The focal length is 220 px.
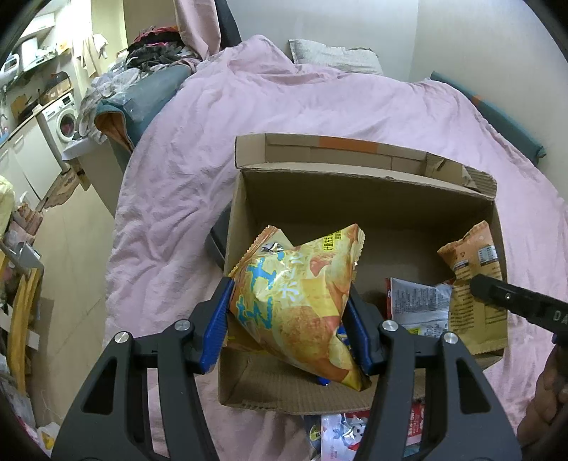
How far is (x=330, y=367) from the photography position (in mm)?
70

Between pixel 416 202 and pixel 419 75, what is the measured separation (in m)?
1.716

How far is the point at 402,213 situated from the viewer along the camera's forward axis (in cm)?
21.8

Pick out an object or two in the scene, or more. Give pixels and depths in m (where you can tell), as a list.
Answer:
- washing machine (62, 121)
- open cardboard box (355, 188): 0.181 m
- puffy yellow chip bag (302, 294): 0.081 m
- silver-white packet (419, 305): 0.193 m

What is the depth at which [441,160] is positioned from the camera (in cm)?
27.5

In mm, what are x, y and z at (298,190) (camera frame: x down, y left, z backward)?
(-33, -12, -191)

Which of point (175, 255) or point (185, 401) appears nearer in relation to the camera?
point (185, 401)

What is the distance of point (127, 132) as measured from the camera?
28.1cm

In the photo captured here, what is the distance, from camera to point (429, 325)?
0.181 meters

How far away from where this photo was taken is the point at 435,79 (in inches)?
36.16

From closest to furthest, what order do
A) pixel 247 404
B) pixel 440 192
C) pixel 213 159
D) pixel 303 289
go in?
pixel 303 289, pixel 247 404, pixel 440 192, pixel 213 159

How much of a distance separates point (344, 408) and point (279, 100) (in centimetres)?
75.0

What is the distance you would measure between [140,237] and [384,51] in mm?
1800

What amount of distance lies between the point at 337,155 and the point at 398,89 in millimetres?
780

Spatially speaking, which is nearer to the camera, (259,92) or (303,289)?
(303,289)

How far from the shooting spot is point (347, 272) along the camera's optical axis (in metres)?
0.094

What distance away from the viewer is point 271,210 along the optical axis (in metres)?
0.232

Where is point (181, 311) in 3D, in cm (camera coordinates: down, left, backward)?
(10.1, 12.6, -23.1)
